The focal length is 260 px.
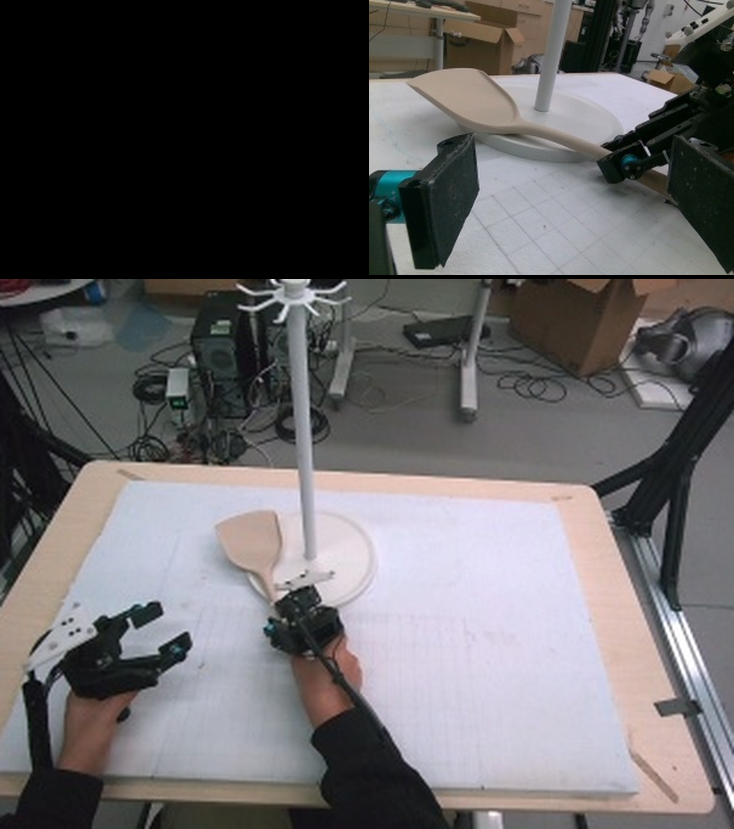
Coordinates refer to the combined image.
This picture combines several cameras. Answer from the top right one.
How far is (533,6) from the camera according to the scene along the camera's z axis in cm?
277.7

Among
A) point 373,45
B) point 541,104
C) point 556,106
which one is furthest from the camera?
point 373,45

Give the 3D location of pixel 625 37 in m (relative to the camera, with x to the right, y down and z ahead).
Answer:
(0.948, -1.287, 3.391)

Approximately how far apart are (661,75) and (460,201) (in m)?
3.061

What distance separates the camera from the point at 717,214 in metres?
0.075

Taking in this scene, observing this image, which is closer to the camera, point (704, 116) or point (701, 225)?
point (701, 225)

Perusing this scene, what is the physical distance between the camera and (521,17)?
274.3 centimetres

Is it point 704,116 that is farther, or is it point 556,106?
point 556,106

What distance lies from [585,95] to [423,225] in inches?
17.03

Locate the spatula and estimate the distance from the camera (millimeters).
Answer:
(466, 98), 269 millimeters

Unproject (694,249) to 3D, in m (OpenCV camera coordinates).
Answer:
(0.100, 0.079, 0.185)

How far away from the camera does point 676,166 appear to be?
0.099 meters

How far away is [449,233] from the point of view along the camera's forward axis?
0.234 ft

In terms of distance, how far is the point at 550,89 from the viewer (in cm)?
31.9

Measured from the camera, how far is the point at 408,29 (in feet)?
6.105

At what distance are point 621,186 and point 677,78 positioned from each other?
2.869m

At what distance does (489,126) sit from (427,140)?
5.9 cm

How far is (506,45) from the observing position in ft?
7.430
